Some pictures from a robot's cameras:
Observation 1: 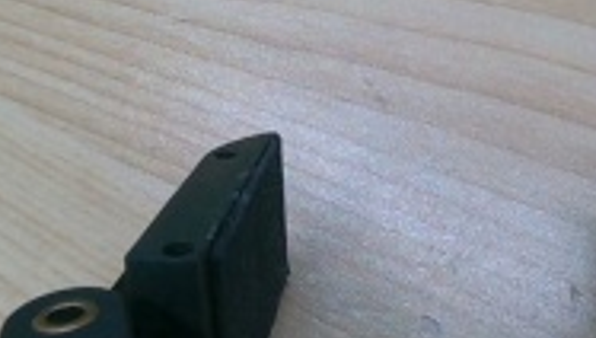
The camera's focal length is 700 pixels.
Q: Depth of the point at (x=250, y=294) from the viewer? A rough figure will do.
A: 8 cm
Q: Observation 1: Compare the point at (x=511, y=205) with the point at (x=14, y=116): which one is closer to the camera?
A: The point at (x=511, y=205)
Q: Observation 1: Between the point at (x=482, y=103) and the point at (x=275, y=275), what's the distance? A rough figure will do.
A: 5 cm
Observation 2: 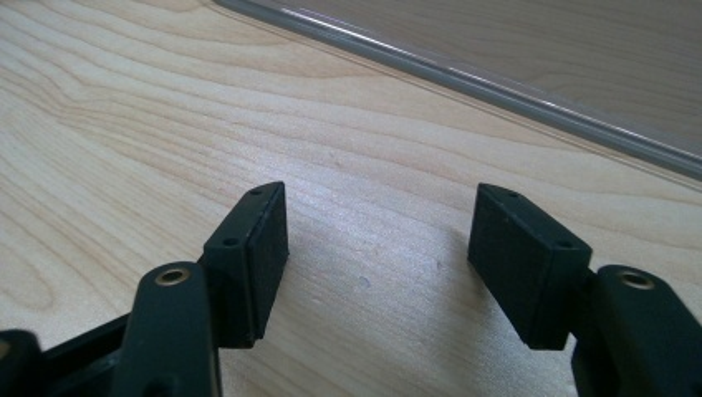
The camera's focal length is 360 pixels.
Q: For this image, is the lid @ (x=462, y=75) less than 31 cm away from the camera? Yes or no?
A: Yes
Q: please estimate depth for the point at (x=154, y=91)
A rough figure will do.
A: 14 cm
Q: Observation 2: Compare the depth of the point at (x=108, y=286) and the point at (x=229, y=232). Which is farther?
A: The point at (x=108, y=286)
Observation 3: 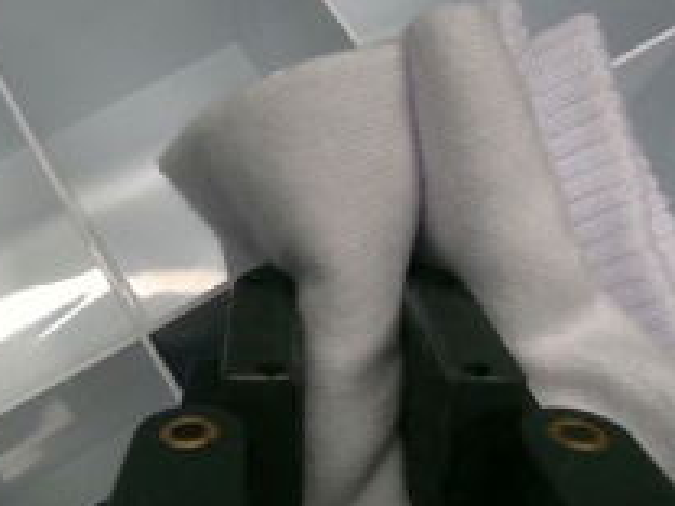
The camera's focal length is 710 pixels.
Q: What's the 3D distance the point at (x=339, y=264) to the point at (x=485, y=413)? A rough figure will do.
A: 3 cm
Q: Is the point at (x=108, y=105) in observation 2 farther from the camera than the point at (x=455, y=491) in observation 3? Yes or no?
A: Yes
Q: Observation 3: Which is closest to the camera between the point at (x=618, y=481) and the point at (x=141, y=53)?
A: The point at (x=618, y=481)
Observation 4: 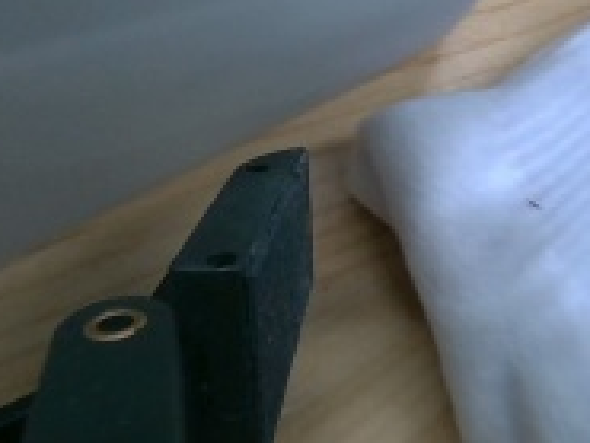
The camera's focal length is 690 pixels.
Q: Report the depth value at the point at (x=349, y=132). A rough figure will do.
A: 23 cm
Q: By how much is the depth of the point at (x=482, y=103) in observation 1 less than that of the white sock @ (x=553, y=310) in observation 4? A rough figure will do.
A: 7 cm
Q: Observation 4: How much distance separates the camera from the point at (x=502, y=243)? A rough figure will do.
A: 19 cm
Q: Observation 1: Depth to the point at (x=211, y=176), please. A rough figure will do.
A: 9 cm
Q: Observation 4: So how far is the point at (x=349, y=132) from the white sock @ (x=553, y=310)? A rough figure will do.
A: 9 cm
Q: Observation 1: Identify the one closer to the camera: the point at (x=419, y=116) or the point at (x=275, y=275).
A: The point at (x=275, y=275)
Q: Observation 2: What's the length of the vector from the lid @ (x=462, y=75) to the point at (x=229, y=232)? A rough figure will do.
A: 12 cm
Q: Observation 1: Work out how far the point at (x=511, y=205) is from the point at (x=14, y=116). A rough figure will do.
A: 9 cm
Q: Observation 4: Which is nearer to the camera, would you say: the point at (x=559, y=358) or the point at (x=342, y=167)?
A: The point at (x=559, y=358)
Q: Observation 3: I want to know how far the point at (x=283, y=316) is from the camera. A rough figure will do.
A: 10 cm
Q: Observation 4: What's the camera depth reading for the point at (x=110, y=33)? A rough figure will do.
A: 13 cm
